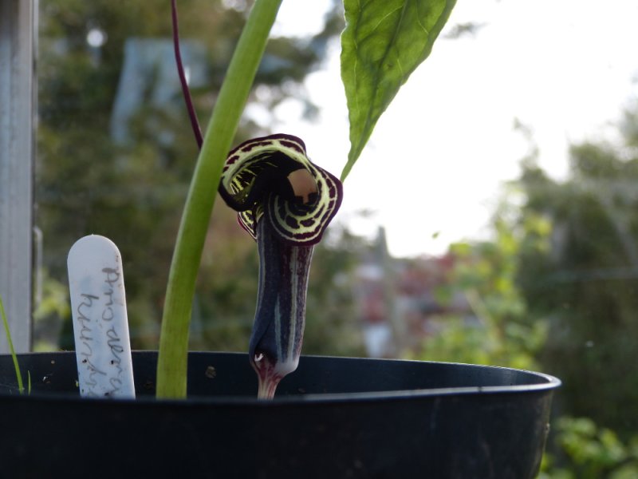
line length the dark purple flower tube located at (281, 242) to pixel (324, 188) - 23 mm
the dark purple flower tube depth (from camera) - 360 mm
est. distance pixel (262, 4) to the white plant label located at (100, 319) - 110 mm
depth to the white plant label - 344 mm
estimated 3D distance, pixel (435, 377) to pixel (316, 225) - 74 mm
